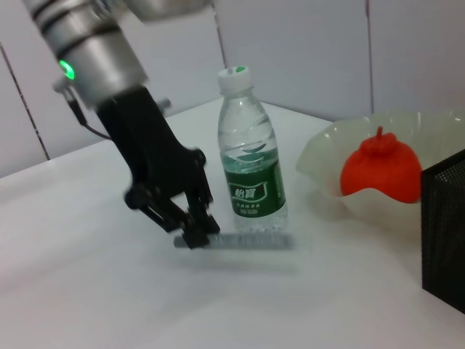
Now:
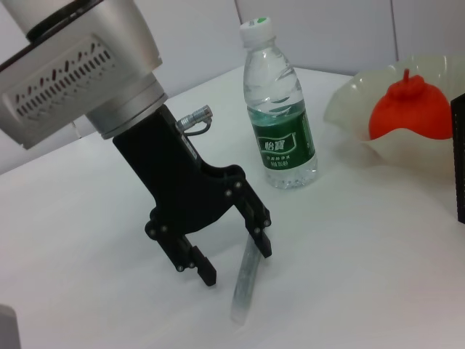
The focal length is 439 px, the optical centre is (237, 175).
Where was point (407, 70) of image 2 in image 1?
[380, 127]
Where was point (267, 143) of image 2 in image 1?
[237, 190]
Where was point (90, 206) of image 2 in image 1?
[49, 238]
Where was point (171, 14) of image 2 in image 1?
[154, 42]
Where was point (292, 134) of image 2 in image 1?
[263, 183]
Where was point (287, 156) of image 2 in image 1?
[257, 205]
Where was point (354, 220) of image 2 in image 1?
[320, 278]
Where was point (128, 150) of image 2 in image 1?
moved
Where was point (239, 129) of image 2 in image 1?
[212, 165]
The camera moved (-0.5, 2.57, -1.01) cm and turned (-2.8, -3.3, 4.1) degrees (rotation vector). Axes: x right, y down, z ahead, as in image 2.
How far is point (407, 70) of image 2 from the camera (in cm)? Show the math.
In image 1: (380, 127)
Lens distortion: small
With the camera's turn undone = (380, 127) rotated by (2.8, 3.3, -4.1) degrees = (405, 93)
Disparity in y = 93 - 70 = 23 px
Pixels from centre = 93 - 175 = -82 px
Depth = (focal length · move down - pixels from centre · move ahead) / disparity = (439 · 2.57 - (-82) · (-1.01)) / 23 = (1128.23 - 82.82) / 23 = 1045.41 / 23 = 45.5 cm
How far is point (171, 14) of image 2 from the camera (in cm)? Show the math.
In image 1: (154, 42)
Lens distortion: small
With the camera's turn undone = (154, 42) rotated by (2.8, 3.3, -4.1) degrees = (169, 25)
Disparity in y = 25 - 14 = 11 px
Pixels from centre = 25 - 175 = -150 px
Depth = (focal length · move down - pixels from centre · move ahead) / disparity = (439 · 2.57 - (-150) · (-1.01)) / 11 = (1128.23 - 151.5) / 11 = 976.73 / 11 = 88.8 cm
